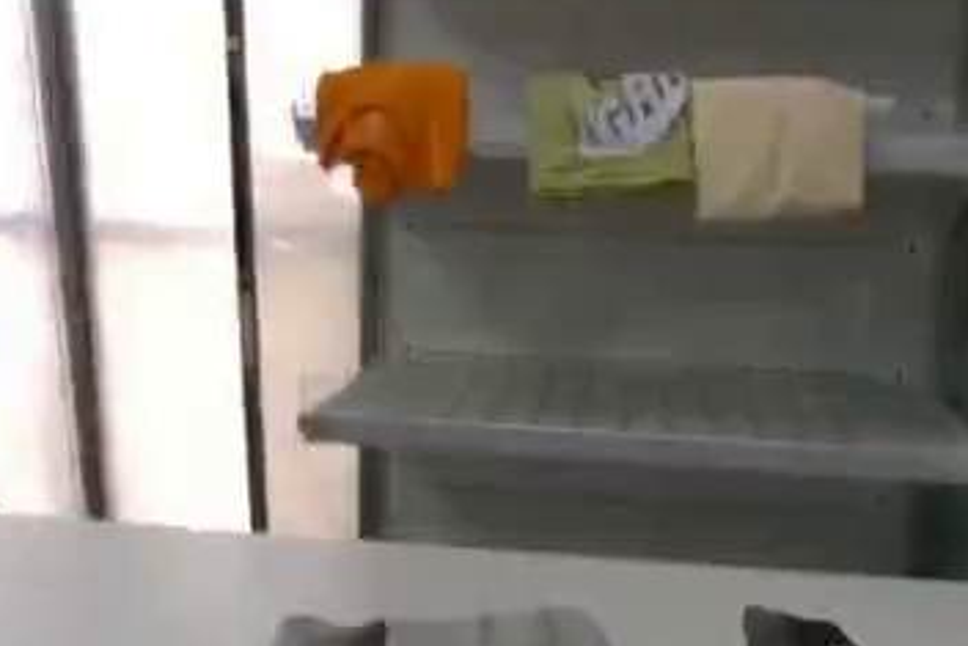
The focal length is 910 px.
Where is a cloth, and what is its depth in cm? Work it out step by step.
Location: (394, 111)
Opposite edges: (317, 133), (466, 133)
Span in the image = 466 - 317 = 149 px
Real span ≈ 18.0 cm
Depth = focal length × real span / span in the image = 910 × 18.0 / 149 = 109.9 cm
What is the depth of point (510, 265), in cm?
145.5
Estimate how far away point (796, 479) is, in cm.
146.7
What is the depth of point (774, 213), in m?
1.035
